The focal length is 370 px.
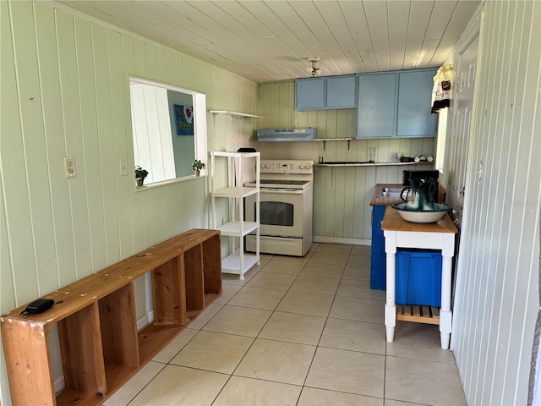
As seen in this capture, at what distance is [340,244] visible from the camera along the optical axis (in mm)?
4945

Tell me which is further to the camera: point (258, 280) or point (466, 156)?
point (258, 280)

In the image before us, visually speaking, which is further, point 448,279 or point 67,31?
point 448,279

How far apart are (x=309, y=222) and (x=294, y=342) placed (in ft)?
7.44

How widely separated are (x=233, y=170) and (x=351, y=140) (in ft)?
5.27

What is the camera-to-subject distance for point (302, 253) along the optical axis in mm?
4391

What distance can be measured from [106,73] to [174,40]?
643 mm

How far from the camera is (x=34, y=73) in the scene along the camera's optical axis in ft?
6.04

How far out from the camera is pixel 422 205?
2.46 m

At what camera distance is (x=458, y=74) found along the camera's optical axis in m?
2.83

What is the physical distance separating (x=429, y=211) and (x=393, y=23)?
4.12 ft

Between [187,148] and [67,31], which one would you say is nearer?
[67,31]

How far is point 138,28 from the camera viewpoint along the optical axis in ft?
7.95

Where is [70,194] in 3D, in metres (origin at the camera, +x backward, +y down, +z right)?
(-2.08, -0.05, -1.12)

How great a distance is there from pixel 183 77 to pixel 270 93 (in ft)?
6.52

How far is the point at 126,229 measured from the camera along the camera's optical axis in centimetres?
253

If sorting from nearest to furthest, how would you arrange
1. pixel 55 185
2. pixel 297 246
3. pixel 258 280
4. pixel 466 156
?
pixel 55 185, pixel 466 156, pixel 258 280, pixel 297 246

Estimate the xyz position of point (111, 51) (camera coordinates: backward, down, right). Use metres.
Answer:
(-2.34, -0.96, -1.01)

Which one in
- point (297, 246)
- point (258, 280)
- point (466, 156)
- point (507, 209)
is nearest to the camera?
point (507, 209)

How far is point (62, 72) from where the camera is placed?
6.57 ft

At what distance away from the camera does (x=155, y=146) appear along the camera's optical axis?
154 inches

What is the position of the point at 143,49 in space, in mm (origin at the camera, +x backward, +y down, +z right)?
(-2631, -1091, -905)

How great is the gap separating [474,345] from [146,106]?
350 centimetres
